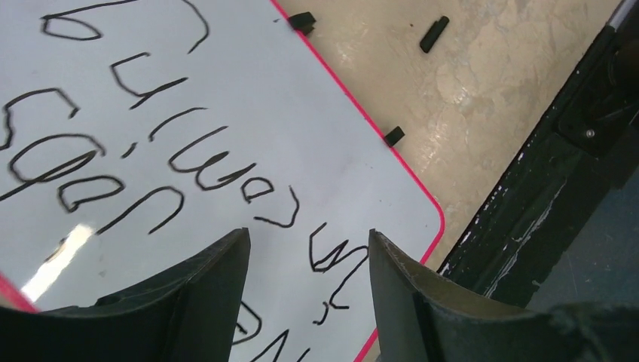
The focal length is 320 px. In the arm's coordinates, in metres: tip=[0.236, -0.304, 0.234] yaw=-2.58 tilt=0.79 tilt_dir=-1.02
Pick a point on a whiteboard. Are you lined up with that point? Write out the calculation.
Whiteboard: pixel (189, 132)
Where the gripper would land, going straight down: (312, 203)
Offset right in the picture ≈ -0.096 m
Offset up in the picture ≈ 0.058 m
Picture right, in the arm's axes = (cos(yaw), sin(yaw)) = (cos(-2.58), sin(-2.58)) = (-0.846, -0.533)
Picture up, in the arm's axes = (-sin(yaw), cos(yaw)) = (0.533, -0.846)
Move = offset right * picture right + offset up * picture up = -0.096 * (-0.846, -0.533) + 0.058 * (0.533, -0.846) = (0.112, 0.002) m
Target = tip + move = (0.236, -0.304) + (0.112, 0.002) = (0.348, -0.302) m
Length of the move = sqrt(0.112^2 + 0.002^2) = 0.112 m
Lined up (within 0.02 m)? 0.112 >= 0.02, so no
